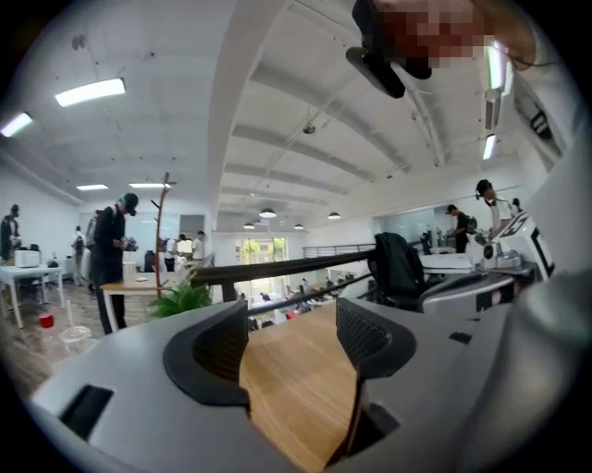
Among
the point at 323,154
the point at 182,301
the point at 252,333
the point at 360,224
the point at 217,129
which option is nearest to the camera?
the point at 182,301

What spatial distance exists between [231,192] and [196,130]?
3.13 metres

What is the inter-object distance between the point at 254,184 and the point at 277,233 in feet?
9.53

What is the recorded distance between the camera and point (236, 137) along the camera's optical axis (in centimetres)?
290.8

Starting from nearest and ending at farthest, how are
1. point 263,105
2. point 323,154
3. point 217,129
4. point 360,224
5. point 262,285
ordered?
1. point 217,129
2. point 263,105
3. point 323,154
4. point 360,224
5. point 262,285

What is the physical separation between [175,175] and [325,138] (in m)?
5.12

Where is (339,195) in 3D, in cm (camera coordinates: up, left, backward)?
(208.9, -230.6, -707.6)

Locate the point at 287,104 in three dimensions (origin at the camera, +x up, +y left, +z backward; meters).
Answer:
(2.609, 0.163, -2.203)

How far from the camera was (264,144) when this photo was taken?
10.931 feet

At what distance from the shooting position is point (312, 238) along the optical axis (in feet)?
25.95

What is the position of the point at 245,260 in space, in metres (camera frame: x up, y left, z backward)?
(-1.295, 2.447, -6.610)

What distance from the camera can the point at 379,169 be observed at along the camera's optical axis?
190.37 inches

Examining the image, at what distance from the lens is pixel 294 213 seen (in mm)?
7866

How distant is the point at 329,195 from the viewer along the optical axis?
715.3cm

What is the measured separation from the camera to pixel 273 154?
382.4cm

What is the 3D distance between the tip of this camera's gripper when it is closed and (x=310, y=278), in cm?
852.0

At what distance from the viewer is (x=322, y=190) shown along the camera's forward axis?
21.473ft

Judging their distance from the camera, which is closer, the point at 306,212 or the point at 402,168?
the point at 402,168

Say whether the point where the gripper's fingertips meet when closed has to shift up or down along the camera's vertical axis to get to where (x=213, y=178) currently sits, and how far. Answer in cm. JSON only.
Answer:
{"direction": "up", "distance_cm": 91.3}

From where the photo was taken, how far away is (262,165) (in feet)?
14.30

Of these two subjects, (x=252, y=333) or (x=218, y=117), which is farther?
(x=218, y=117)

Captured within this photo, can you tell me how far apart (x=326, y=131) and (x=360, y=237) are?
16.363ft

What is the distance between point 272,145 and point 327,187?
3612mm

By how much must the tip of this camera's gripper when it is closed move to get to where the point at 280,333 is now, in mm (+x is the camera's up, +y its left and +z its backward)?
(-349, 67, -386)

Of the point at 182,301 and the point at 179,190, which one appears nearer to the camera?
the point at 182,301

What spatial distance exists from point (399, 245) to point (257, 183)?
17.235 ft

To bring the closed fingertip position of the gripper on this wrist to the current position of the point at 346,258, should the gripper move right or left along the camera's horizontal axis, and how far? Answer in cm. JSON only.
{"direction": "right", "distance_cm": 37.6}
